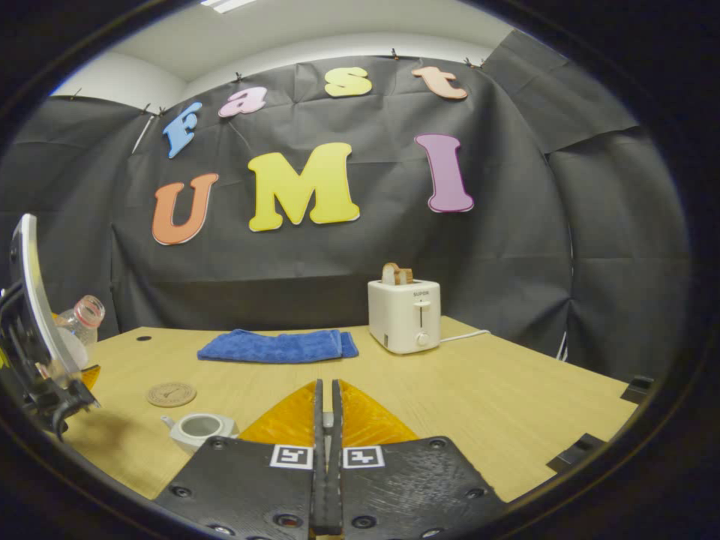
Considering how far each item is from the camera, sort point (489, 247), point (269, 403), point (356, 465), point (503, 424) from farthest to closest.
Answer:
1. point (489, 247)
2. point (269, 403)
3. point (503, 424)
4. point (356, 465)

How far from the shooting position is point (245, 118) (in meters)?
0.760

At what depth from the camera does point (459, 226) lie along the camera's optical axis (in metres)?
0.720

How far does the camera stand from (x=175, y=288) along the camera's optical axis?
2.341 feet

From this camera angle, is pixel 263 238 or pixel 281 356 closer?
pixel 281 356

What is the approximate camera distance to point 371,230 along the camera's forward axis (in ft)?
2.384

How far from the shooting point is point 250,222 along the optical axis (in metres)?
0.749

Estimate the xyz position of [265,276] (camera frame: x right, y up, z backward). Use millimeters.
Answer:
(-291, -18, -732)

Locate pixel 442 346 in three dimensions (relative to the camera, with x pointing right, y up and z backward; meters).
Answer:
(0.196, -0.193, -0.522)

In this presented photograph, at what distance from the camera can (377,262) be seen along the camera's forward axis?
2.413 feet

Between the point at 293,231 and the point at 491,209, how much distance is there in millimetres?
638

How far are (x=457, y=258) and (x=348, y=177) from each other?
0.440 m

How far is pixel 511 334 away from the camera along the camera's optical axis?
700mm

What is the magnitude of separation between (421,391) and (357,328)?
420mm

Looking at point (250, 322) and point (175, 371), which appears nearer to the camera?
point (175, 371)

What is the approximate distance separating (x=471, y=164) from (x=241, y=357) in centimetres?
91.3

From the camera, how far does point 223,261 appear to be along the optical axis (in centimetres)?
73.2

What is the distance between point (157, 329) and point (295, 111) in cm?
111.6

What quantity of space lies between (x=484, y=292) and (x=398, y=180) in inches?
18.60

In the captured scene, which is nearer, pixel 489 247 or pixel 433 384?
pixel 433 384

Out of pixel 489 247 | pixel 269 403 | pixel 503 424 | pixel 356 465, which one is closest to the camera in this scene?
pixel 356 465

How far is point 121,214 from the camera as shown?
0.678 meters

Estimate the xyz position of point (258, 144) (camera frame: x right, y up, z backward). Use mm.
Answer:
(-349, 542, -754)
